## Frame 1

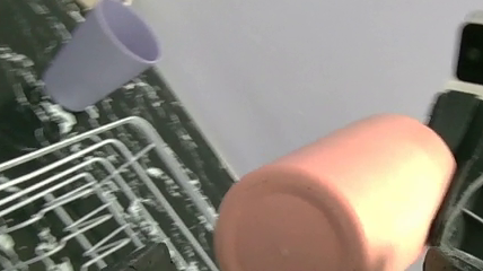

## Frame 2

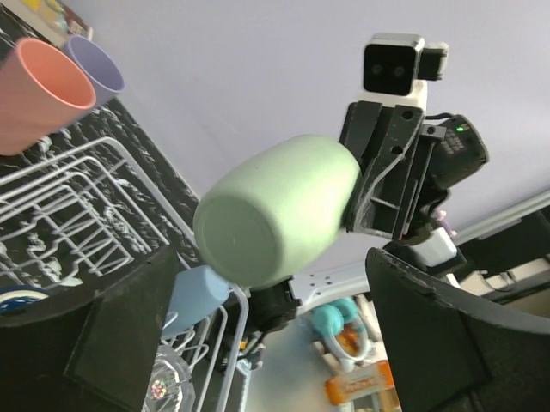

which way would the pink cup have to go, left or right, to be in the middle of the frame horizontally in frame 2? right
